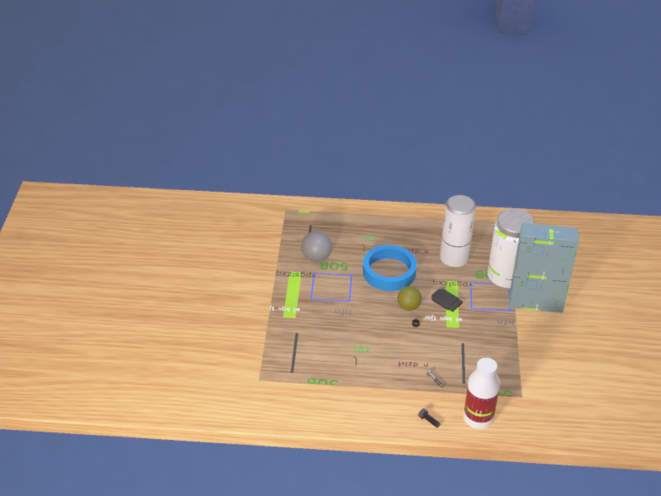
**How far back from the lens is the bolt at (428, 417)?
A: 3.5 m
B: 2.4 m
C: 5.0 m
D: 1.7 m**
D

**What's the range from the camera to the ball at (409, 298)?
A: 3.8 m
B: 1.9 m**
B

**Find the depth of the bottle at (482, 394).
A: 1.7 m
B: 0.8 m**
A

